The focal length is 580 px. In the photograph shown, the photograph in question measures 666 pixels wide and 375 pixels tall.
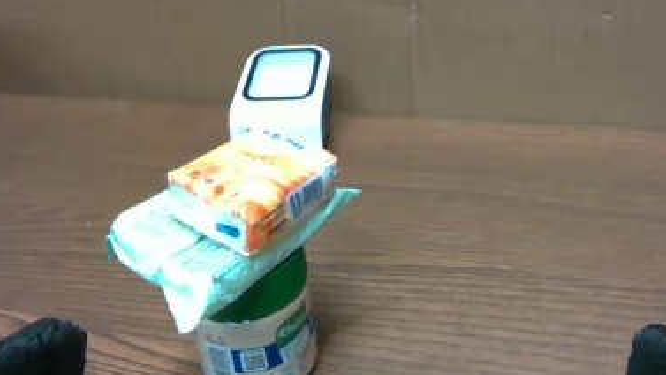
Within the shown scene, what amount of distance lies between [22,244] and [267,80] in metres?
0.259

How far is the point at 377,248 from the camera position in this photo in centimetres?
43.6

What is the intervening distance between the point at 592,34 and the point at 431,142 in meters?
0.188

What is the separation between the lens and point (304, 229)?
296 mm

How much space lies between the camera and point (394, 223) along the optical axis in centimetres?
46.2

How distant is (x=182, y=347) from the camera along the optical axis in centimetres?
36.7

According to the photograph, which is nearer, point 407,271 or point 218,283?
point 218,283

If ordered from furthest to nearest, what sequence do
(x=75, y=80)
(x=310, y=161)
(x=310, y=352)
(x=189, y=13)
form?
(x=75, y=80) → (x=189, y=13) → (x=310, y=352) → (x=310, y=161)

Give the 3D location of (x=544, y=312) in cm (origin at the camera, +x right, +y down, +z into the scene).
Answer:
(13.4, 7.8, 36.1)

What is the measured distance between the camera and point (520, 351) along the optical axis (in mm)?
337

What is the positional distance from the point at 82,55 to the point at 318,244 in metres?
0.536

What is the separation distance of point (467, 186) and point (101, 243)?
310 mm

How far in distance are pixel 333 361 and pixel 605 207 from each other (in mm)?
258

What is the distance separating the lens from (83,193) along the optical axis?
55.8 centimetres

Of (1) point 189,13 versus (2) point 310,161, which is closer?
(2) point 310,161

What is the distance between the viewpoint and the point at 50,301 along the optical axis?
16.52 inches

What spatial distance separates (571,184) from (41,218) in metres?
0.468

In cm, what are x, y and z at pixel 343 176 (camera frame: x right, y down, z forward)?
(1.1, -1.2, 53.8)

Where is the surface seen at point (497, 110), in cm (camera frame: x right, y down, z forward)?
(17.9, -8.4, 61.0)

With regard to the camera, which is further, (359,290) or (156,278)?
(359,290)

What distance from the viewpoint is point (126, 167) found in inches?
23.63

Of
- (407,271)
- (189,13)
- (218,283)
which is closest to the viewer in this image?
(218,283)

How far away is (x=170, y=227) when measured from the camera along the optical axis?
277 mm
